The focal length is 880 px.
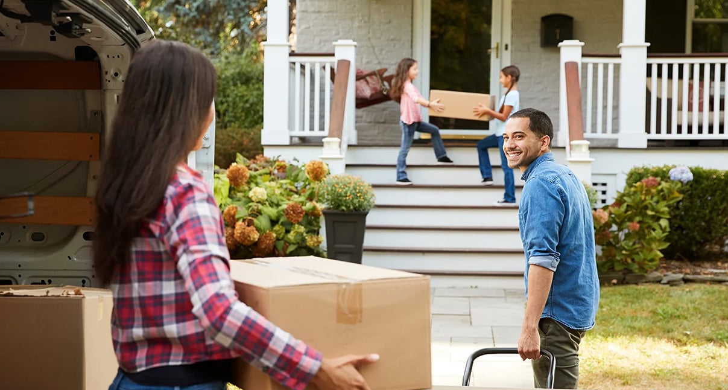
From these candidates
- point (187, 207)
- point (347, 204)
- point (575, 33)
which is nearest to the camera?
point (187, 207)

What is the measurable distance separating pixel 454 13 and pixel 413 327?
10385 mm

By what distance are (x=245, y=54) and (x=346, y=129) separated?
10.00 metres

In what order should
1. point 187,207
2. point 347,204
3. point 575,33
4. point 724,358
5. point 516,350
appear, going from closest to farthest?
point 187,207, point 516,350, point 724,358, point 347,204, point 575,33

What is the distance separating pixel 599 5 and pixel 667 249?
12.5 ft

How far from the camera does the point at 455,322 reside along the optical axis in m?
7.13

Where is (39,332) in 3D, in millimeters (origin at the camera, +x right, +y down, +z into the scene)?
(-1019, 431, 2749)

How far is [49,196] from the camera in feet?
11.8

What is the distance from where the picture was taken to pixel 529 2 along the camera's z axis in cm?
1184

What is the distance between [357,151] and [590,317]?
7291 mm

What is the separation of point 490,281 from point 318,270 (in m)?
6.78

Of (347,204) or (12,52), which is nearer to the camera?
(12,52)

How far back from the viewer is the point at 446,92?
9985 mm

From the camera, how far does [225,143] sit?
1454cm

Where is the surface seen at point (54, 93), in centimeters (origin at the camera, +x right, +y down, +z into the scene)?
(-127, -42, 358)

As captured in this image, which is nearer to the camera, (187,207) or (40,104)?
(187,207)

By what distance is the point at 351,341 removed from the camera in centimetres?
200

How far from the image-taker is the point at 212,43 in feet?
74.8

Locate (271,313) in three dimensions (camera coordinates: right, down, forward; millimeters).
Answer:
(-204, 259, 1924)

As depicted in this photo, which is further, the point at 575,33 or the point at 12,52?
the point at 575,33

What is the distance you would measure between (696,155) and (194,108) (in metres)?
8.76

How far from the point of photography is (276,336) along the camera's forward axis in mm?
1828

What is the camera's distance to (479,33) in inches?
474
